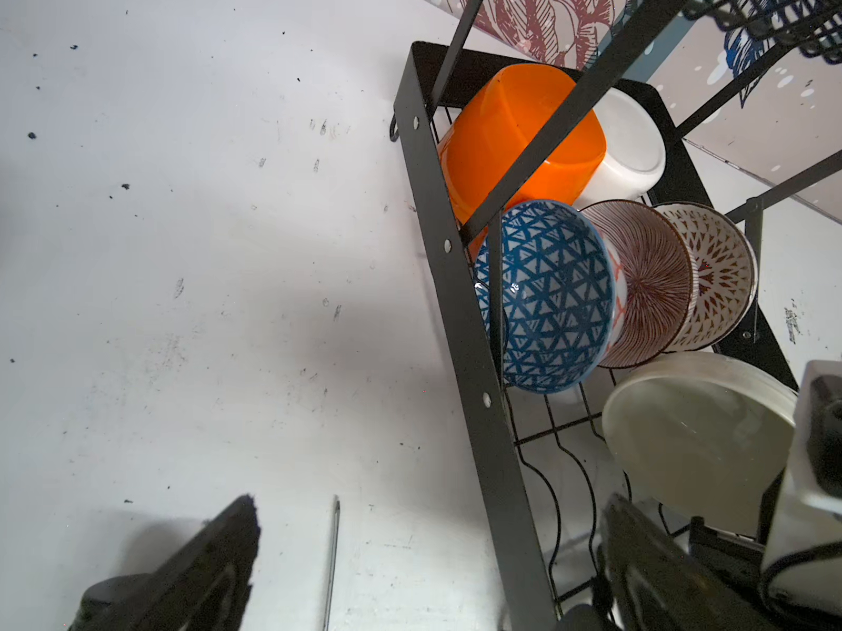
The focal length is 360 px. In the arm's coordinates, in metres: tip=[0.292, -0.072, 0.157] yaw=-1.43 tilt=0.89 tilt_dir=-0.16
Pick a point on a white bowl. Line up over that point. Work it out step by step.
White bowl: pixel (630, 148)
Spot straight below the gripper: (342, 480)
Gap right in the picture ≈ 0.214 m
Gap up in the picture ≈ 0.245 m
Picture right, in the arm's axes = (cos(yaw), sin(yaw)) = (cos(-1.43), sin(-1.43)) = (0.140, -0.990)
Picture up, in the arm's axes = (-sin(yaw), cos(yaw)) = (0.990, 0.140)
Move = gap right * picture right + gap up * picture up = 0.214 * (0.140, -0.990) + 0.245 * (0.990, 0.140) = (0.273, -0.178) m
Goal = tip + move = (0.292, -0.072) + (0.273, -0.178) = (0.565, -0.250) m
Distance to move = sqrt(0.273^2 + (-0.178)^2) = 0.326 m
Lined up to begin with (within 0.02 m)? 0.326 >= 0.02, so no
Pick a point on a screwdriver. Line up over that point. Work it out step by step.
Screwdriver: pixel (332, 568)
Spot straight below the gripper: (342, 480)
Gap right in the picture ≈ -0.002 m
Gap up in the picture ≈ -0.043 m
Picture right, in the arm's axes = (cos(yaw), sin(yaw)) = (cos(-1.43), sin(-1.43)) = (0.140, -0.990)
Picture up, in the arm's axes = (-sin(yaw), cos(yaw)) = (0.990, 0.140)
Move = gap right * picture right + gap up * picture up = -0.002 * (0.140, -0.990) + (-0.043) * (0.990, 0.140) = (-0.043, -0.004) m
Goal = tip + move = (0.292, -0.072) + (-0.043, -0.004) = (0.249, -0.076) m
Distance to move = sqrt((-0.043)^2 + (-0.004)^2) = 0.043 m
Lined up to begin with (within 0.02 m)? 0.043 >= 0.02, so no
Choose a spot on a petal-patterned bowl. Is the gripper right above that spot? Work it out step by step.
Petal-patterned bowl: pixel (717, 274)
Spot straight below the gripper: (342, 480)
Gap right in the picture ≈ 0.258 m
Gap up in the picture ≈ 0.134 m
Picture right, in the arm's axes = (cos(yaw), sin(yaw)) = (cos(-1.43), sin(-1.43)) = (0.140, -0.990)
Picture up, in the arm's axes = (-sin(yaw), cos(yaw)) = (0.990, 0.140)
Move = gap right * picture right + gap up * picture up = 0.258 * (0.140, -0.990) + 0.134 * (0.990, 0.140) = (0.169, -0.237) m
Goal = tip + move = (0.292, -0.072) + (0.169, -0.237) = (0.461, -0.309) m
Distance to move = sqrt(0.169^2 + (-0.237)^2) = 0.291 m
Lined up (within 0.02 m)? 0.291 >= 0.02, so no
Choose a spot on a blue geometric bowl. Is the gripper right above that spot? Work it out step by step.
Blue geometric bowl: pixel (547, 295)
Spot straight below the gripper: (342, 480)
Gap right in the picture ≈ 0.115 m
Gap up in the picture ≈ 0.106 m
Picture right, in the arm's axes = (cos(yaw), sin(yaw)) = (cos(-1.43), sin(-1.43)) = (0.140, -0.990)
Picture up, in the arm's axes = (-sin(yaw), cos(yaw)) = (0.990, 0.140)
Move = gap right * picture right + gap up * picture up = 0.115 * (0.140, -0.990) + 0.106 * (0.990, 0.140) = (0.121, -0.099) m
Goal = tip + move = (0.292, -0.072) + (0.121, -0.099) = (0.413, -0.171) m
Distance to move = sqrt(0.121^2 + (-0.099)^2) = 0.156 m
Lined up (within 0.02 m)? 0.156 >= 0.02, so no
